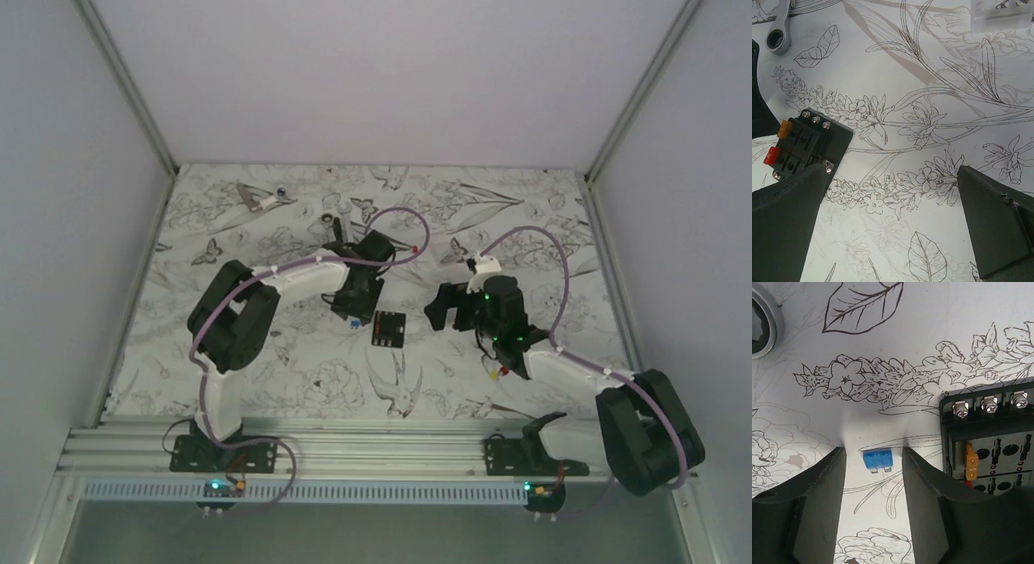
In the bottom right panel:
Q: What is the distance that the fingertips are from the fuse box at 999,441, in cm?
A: 7.8 centimeters.
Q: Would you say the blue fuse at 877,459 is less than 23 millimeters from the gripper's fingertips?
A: Yes.
